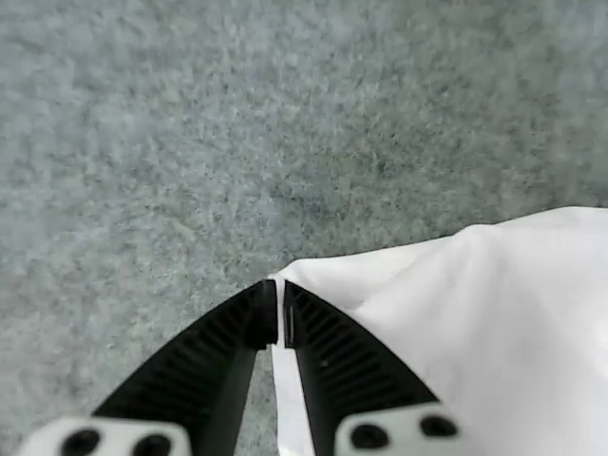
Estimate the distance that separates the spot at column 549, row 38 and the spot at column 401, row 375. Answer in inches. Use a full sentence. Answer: As the crow flies, the spot at column 549, row 38 to the spot at column 401, row 375 is 5.0 inches.
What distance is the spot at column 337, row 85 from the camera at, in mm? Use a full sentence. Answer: The spot at column 337, row 85 appears at a camera distance of 144 millimeters.
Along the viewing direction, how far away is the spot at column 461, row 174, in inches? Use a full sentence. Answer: The distance from the camera to the spot at column 461, row 174 is 5.9 inches.
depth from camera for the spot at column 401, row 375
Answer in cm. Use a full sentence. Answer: From the lens, the spot at column 401, row 375 is about 8.9 centimeters away.
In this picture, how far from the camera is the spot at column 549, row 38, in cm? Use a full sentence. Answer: The spot at column 549, row 38 sits 14.5 centimeters from the camera.
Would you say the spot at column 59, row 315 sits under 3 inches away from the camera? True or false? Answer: false
